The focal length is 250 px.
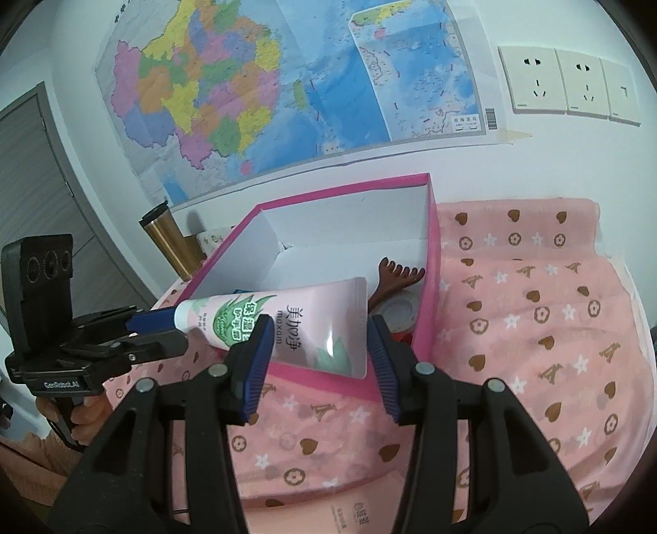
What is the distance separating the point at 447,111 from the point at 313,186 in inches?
9.82

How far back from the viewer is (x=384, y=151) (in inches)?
12.87

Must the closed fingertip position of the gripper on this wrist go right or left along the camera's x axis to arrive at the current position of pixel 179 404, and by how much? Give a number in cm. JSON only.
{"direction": "left", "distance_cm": 4.7}

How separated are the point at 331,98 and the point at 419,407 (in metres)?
0.360

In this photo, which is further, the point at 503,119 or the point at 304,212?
the point at 304,212

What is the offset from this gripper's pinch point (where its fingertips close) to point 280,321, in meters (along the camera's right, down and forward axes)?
(-0.024, 0.000, 0.015)

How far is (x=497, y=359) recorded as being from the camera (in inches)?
7.23

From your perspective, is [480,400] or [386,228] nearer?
[480,400]

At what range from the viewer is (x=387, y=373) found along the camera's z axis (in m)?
0.082

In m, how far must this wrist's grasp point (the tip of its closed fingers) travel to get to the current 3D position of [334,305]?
0.015

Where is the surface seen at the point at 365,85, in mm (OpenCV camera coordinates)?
(60, -228, 270)

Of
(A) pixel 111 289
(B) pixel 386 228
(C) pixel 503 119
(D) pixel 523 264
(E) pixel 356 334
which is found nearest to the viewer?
(E) pixel 356 334

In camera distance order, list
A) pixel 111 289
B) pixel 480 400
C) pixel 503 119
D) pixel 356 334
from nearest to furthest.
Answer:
pixel 480 400, pixel 356 334, pixel 503 119, pixel 111 289

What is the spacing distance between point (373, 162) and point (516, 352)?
30.8cm

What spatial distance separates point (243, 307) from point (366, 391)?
133 millimetres

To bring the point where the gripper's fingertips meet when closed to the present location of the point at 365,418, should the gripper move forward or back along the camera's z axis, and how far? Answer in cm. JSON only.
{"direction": "forward", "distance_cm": 7.7}

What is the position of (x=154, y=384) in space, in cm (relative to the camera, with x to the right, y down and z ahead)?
(-5.6, 4.2, 6.4)

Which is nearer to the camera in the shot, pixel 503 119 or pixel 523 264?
pixel 503 119

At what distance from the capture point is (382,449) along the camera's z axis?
17.5cm

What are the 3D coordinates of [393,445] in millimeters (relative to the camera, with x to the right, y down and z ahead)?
(66, 165, 174)

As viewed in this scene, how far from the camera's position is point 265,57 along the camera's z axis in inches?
11.24

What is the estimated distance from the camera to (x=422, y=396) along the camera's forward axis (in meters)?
0.068

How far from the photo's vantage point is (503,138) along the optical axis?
0.765 feet

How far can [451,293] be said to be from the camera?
0.277m

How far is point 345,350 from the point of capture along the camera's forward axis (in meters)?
0.125

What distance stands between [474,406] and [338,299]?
0.294ft

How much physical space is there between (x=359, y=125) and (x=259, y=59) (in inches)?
7.53
